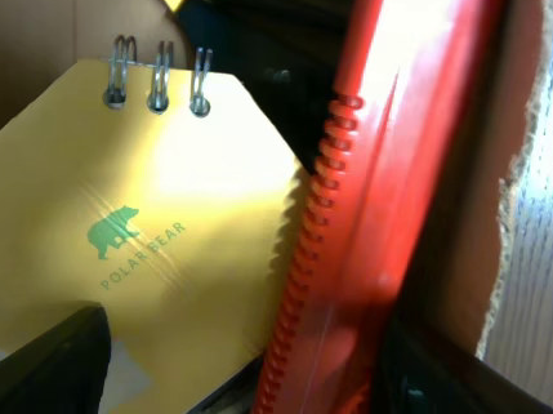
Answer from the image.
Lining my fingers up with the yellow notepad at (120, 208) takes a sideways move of 1.0 inches left.
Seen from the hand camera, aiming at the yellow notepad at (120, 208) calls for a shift up.
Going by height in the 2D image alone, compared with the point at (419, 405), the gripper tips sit higher.
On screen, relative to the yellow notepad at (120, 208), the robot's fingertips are lower.
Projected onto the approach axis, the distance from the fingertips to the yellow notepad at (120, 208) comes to 0.3 inches.
